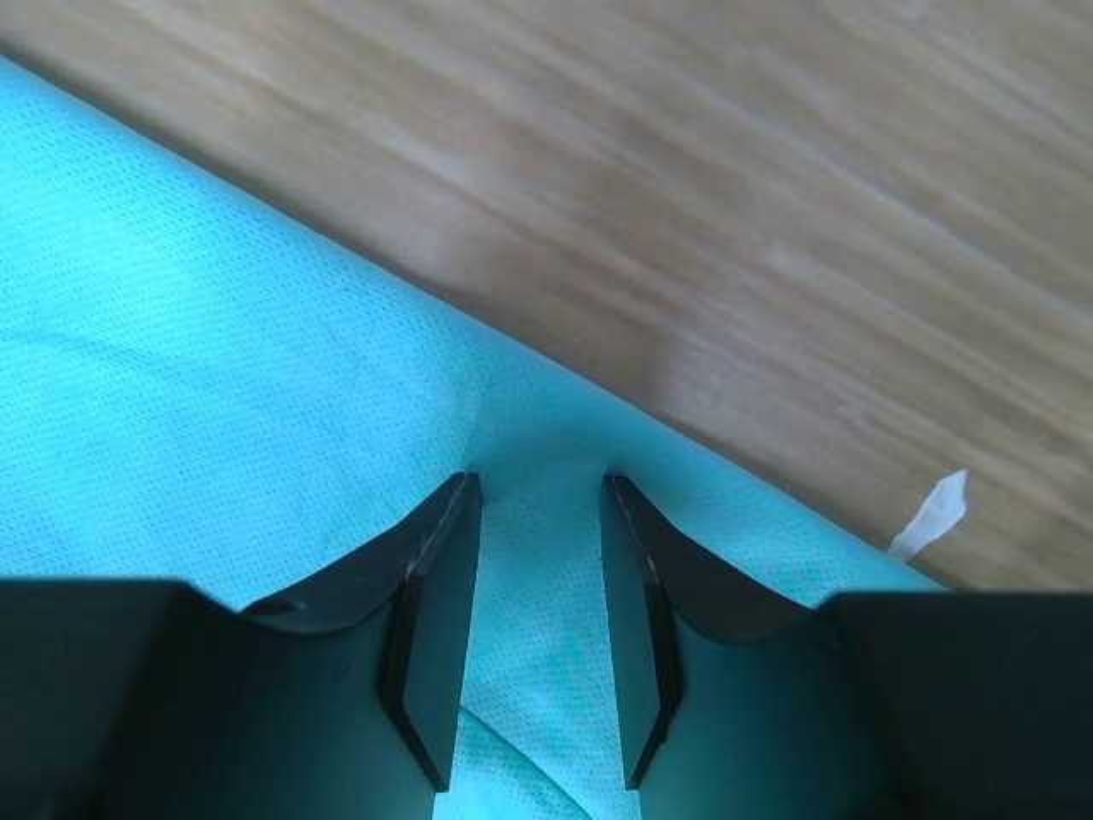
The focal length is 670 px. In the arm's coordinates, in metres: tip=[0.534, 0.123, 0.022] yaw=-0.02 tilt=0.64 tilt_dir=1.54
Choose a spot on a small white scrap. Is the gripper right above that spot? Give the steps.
Small white scrap: pixel (943, 508)
Spot straight below the gripper: (536, 490)
Offset right in the image ≈ 0.094 m
Offset up in the image ≈ -0.005 m
Image right, in the arm's axes = (cos(yaw), sin(yaw)) = (cos(-0.02), sin(-0.02)) = (1.000, -0.020)
Image up, in the arm's axes = (-sin(yaw), cos(yaw)) = (0.020, 1.000)
Move = offset right × image right + offset up × image up = 0.094 × (1.000, -0.020) + (-0.005) × (0.020, 1.000) = (0.094, -0.007) m
Target = tip + move = (0.534, 0.123) + (0.094, -0.007) = (0.628, 0.116) m
Length of the move = √(0.094² + (-0.007)²) = 0.094 m
Lined up (within 0.02 m)? 0.094 ≥ 0.02, so no
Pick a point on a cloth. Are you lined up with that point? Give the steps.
Cloth: pixel (233, 400)
Spot straight below the gripper: (536, 490)
Offset right in the image ≈ -0.066 m
Offset up in the image ≈ 0.020 m
Image right, in the arm's axes = (cos(yaw), sin(yaw)) = (cos(-0.02), sin(-0.02)) = (1.000, -0.020)
Image up, in the arm's axes = (-sin(yaw), cos(yaw)) = (0.020, 1.000)
Move = offset right × image right + offset up × image up = -0.066 × (1.000, -0.020) + 0.020 × (0.020, 1.000) = (-0.066, 0.021) m
Target = tip + move = (0.534, 0.123) + (-0.066, 0.021) = (0.468, 0.144) m
Length of the move = √((-0.066)² + 0.021²) = 0.069 m
Lined up (within 0.02 m)? 0.069 ≥ 0.02, so no
